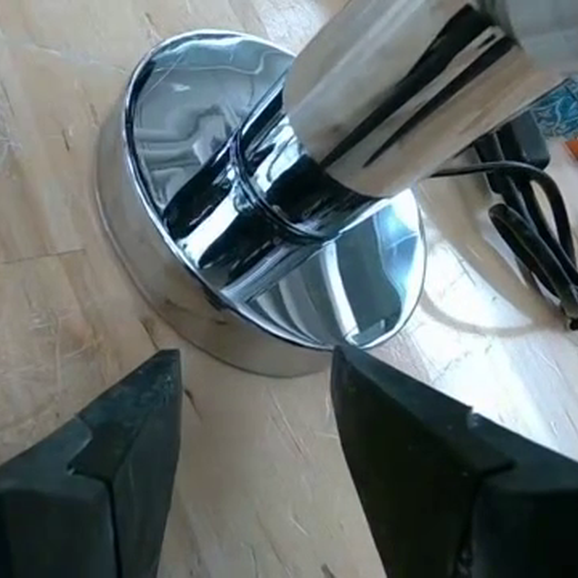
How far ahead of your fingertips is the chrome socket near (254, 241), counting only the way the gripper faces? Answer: ~1.0 cm
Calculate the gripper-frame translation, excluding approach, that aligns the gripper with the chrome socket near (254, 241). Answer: left: 0.3 cm / up: 2.7 cm
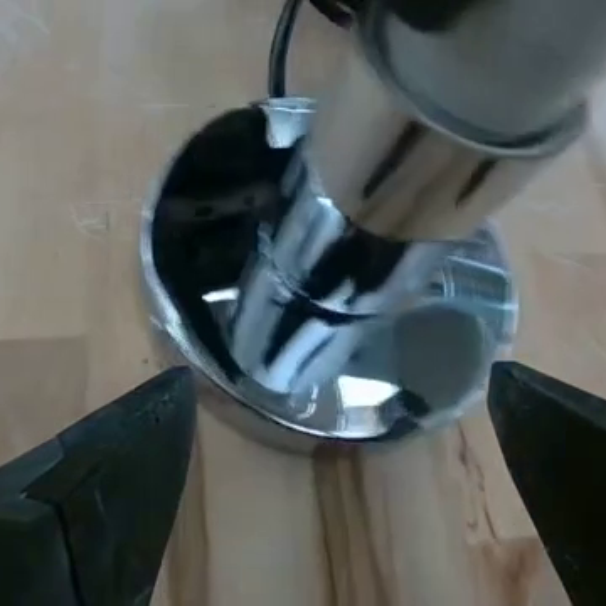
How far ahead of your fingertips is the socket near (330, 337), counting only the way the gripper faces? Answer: ~1.5 cm
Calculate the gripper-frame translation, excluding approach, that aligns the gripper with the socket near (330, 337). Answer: left: 0.3 cm / up: 0.6 cm
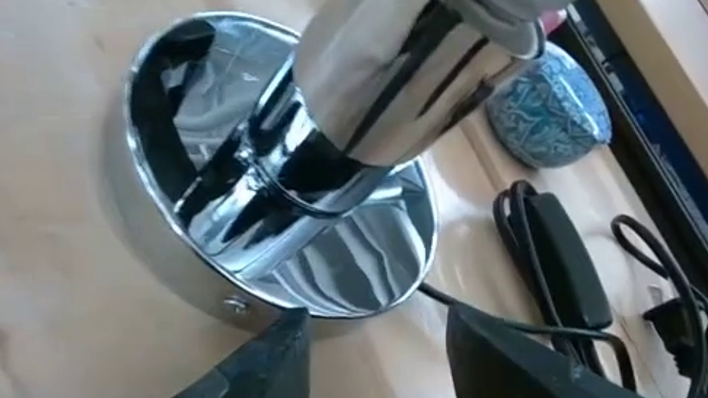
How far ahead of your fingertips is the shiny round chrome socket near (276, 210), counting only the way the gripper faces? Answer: ~0.9 cm
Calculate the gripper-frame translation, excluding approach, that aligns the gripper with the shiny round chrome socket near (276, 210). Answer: left: 2.7 cm / up: 2.8 cm
